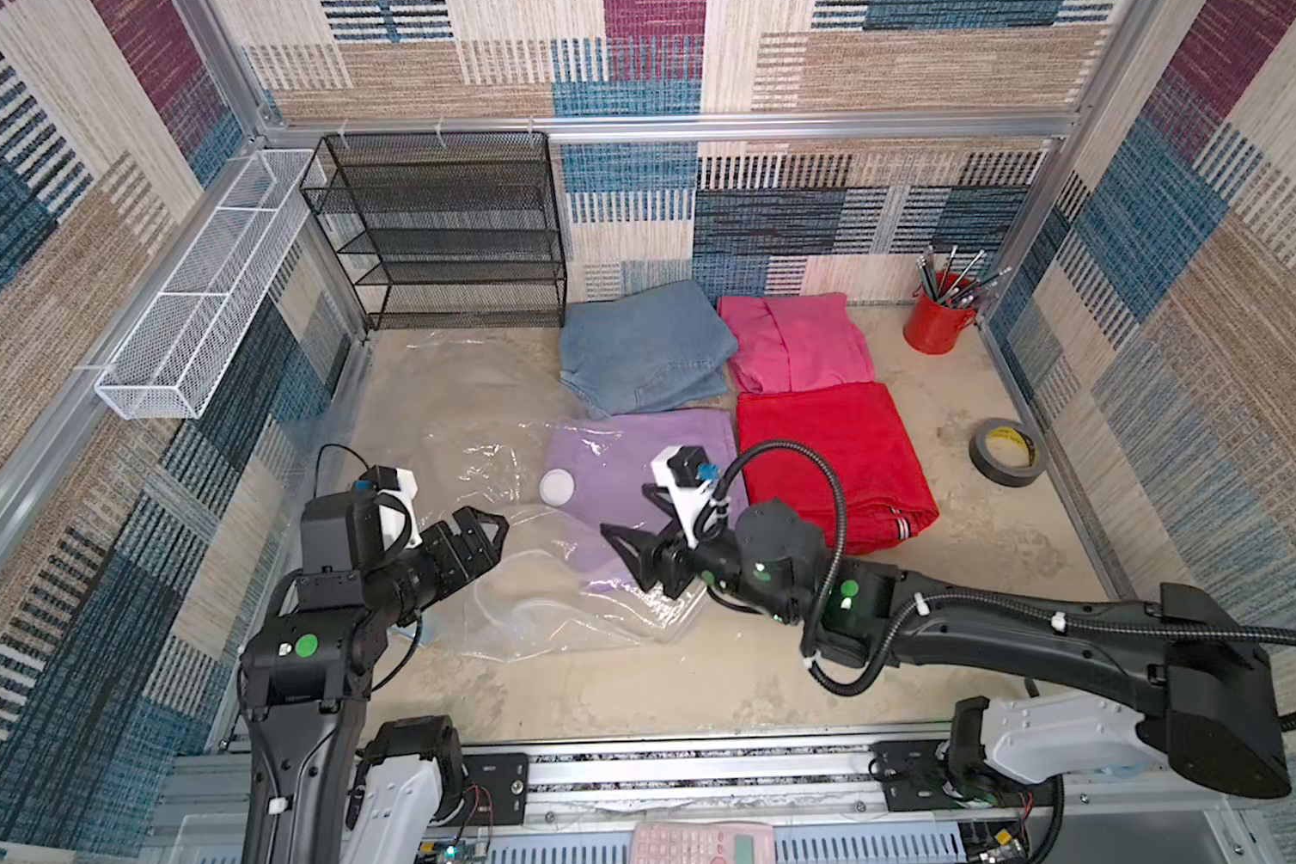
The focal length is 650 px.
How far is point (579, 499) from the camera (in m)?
0.96
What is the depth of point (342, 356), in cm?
122.6
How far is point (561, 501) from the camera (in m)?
0.95
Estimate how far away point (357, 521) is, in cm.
53.6
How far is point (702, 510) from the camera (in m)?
0.60
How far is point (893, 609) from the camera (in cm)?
53.8
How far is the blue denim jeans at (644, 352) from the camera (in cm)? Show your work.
Real size: about 29.5 cm
Edge pixels: (559, 375), (729, 330)
Size in pixels = sqrt((729 - 559)^2 + (375 - 330)^2) = 176 px
Depth = focal length * real size / size in pixels = 650 * 29.5 / 176 = 108.9 cm
